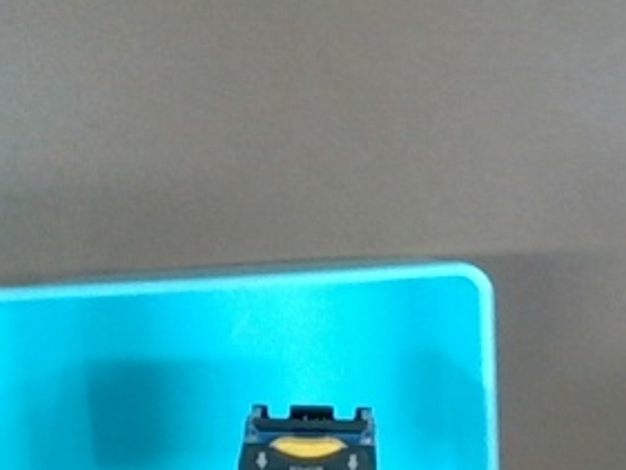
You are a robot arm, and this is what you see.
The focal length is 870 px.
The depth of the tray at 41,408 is 265mm.
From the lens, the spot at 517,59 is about 285mm away.
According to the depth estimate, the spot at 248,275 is 291mm from the camera.
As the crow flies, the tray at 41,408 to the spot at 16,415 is 15mm.
